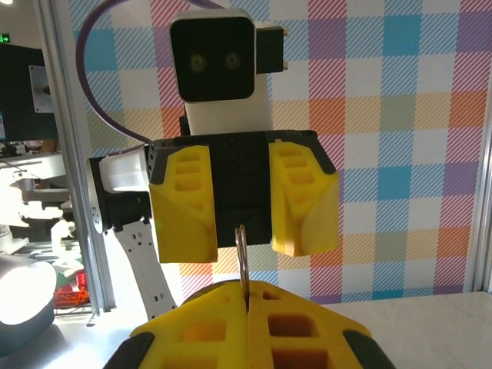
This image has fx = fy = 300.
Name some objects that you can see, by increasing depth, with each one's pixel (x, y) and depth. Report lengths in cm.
black monitor: [19, 120]; 75.0 cm
red plastic crate: [62, 299]; 83.8 cm

